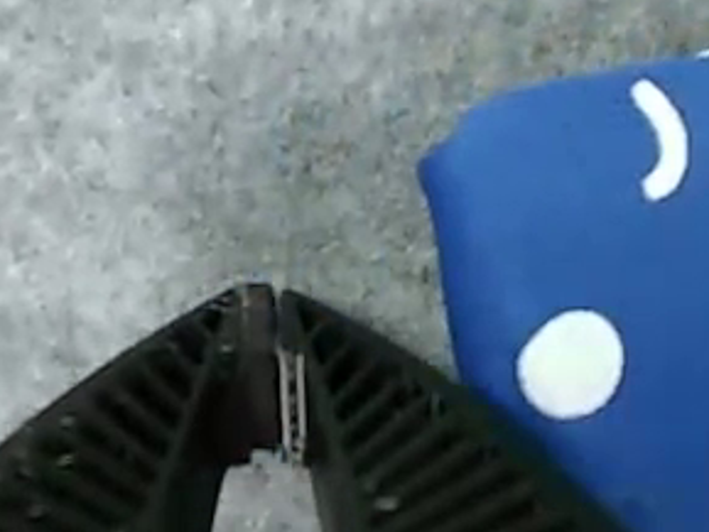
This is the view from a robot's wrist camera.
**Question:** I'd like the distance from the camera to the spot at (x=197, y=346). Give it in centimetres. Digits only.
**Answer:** 12.2

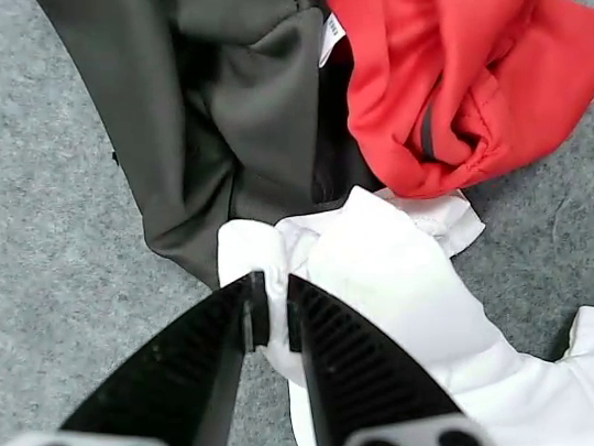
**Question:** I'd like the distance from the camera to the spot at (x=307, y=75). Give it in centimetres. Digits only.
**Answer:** 17.2

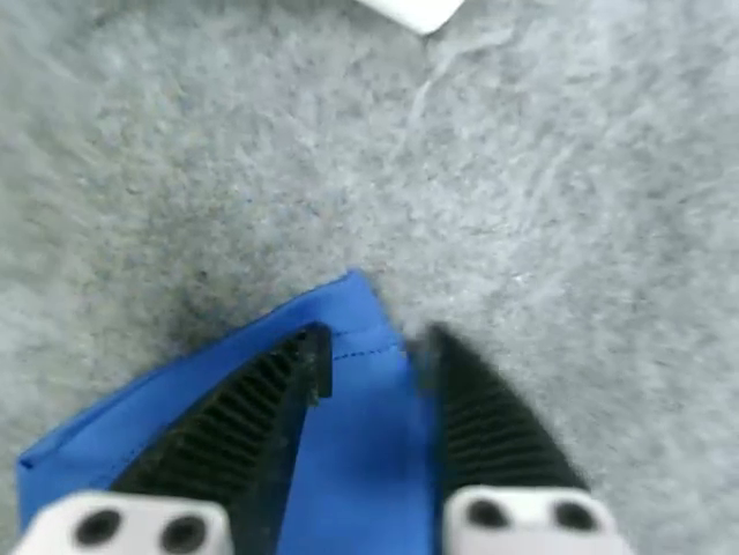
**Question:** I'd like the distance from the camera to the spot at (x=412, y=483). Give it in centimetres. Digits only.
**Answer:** 13.7

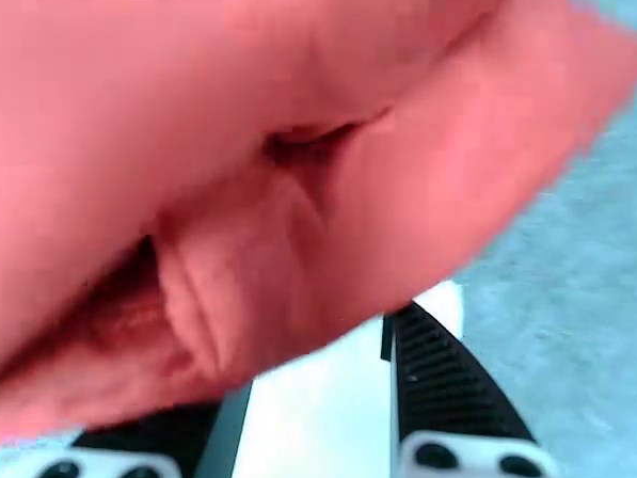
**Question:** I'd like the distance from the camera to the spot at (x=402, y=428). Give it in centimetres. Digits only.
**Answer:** 8.5

